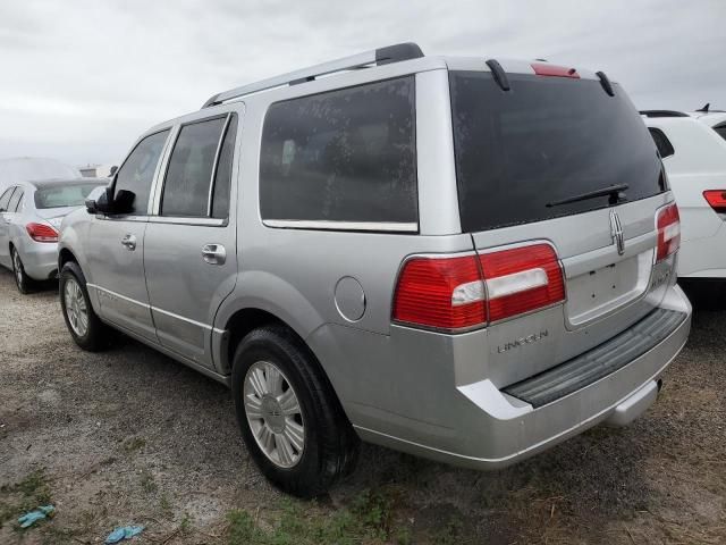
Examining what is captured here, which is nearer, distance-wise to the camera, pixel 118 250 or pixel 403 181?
pixel 403 181

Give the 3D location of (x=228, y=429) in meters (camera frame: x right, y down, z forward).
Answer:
(-0.79, 0.92, 3.37)

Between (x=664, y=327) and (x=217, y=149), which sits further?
(x=217, y=149)

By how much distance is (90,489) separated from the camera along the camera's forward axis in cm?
280

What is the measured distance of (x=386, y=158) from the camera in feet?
6.79

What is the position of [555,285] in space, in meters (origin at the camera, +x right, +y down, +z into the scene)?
(0.67, 0.05, 1.99)

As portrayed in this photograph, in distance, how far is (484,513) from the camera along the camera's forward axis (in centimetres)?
247

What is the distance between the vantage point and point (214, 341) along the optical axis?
2941mm

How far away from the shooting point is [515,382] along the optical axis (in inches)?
77.4

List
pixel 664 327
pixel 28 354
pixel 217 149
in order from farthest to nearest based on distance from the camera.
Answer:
pixel 28 354
pixel 217 149
pixel 664 327

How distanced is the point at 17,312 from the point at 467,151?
20.9 ft

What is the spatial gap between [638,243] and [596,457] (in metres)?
1.13

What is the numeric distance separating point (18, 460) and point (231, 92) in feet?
7.61

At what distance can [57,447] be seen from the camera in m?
3.24

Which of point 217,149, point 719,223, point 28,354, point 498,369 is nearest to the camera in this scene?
point 498,369

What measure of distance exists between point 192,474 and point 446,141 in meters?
2.11

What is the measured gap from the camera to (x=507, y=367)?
1.93 meters

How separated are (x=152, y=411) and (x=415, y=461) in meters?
1.79

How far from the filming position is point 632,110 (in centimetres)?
272

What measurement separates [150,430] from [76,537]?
971 mm

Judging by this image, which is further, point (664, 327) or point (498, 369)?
point (664, 327)

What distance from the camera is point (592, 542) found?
7.40ft

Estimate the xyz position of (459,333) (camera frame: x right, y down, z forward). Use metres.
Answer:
(0.31, 0.19, 1.81)
